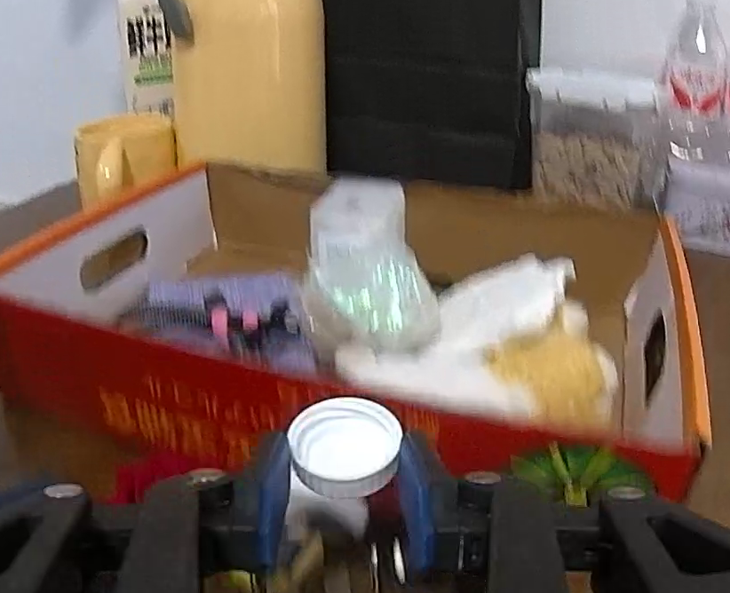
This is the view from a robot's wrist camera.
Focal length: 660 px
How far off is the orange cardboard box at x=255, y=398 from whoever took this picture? around 24.1cm
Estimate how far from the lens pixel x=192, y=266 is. around 47.5cm
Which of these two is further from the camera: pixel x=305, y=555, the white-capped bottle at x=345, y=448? pixel x=305, y=555
